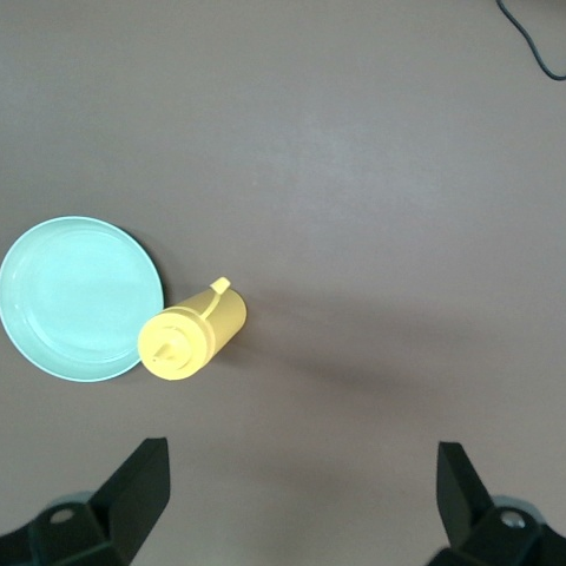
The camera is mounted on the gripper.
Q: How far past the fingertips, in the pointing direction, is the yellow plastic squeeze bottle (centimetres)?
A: 22.8 cm
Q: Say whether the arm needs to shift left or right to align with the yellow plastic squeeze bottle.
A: left
